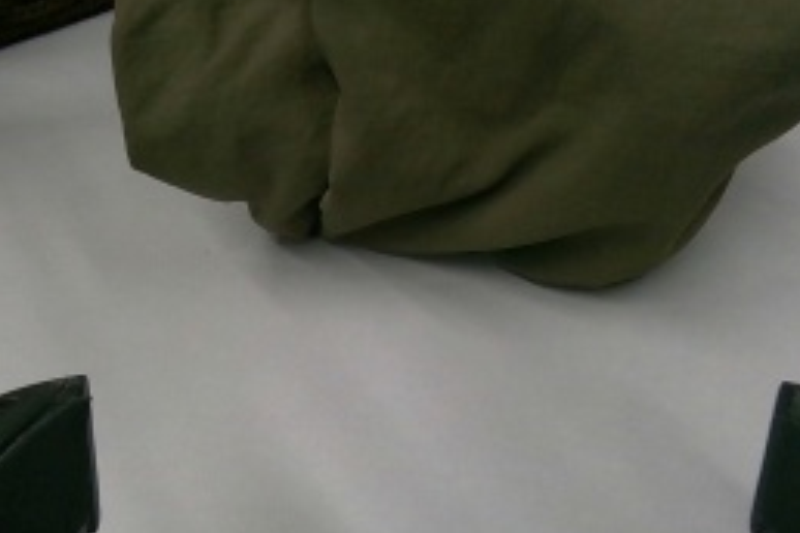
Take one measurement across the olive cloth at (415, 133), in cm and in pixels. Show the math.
True span ≈ 15.6 cm
Endpoints: (125, 133), (786, 133)
Span in the image = 786 − 125 = 661 px
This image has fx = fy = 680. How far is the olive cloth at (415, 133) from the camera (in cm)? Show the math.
Depth = focal length × true span / span in the image = 680 × 15.6 / 661 = 16.0 cm
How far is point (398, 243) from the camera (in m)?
0.199
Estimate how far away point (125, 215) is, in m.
0.240
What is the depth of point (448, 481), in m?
0.157
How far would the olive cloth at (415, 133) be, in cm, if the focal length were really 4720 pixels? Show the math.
Depth = focal length × true span / span in the image = 4720 × 15.6 / 661 = 111.4 cm
